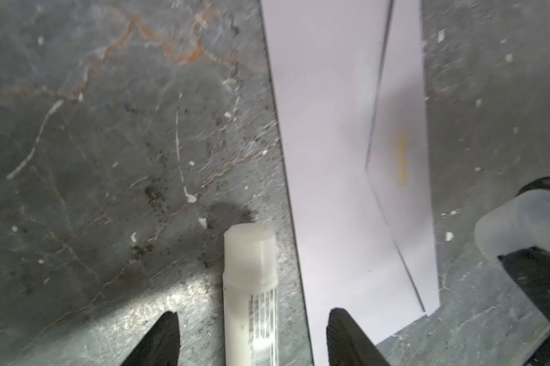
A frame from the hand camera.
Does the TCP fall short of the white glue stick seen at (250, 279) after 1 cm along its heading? Yes
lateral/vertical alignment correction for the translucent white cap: 9.9 cm right / 2.9 cm up
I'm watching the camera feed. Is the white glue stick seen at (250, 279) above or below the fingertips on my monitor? Above
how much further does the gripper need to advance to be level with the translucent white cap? 1.4 cm
